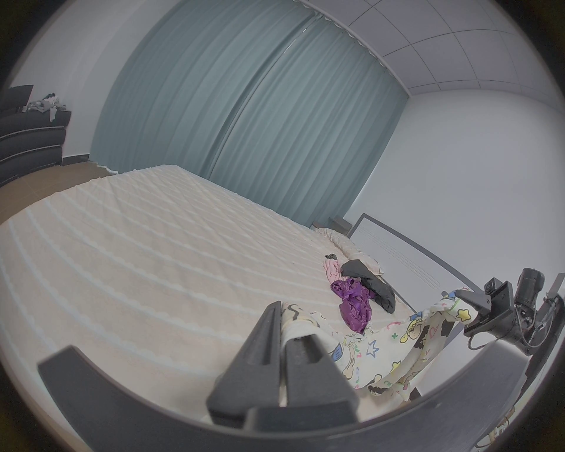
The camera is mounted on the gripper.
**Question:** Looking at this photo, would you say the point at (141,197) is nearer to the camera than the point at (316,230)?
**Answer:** Yes

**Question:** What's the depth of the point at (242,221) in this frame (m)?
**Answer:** ~0.80m

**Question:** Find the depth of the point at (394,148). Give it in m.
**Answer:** ~1.57m

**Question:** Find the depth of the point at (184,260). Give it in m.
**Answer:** ~0.35m

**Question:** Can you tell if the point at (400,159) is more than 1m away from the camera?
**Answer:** Yes

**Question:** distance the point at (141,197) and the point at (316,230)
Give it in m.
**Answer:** ~1.52m

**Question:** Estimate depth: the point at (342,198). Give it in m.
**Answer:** ~1.88m

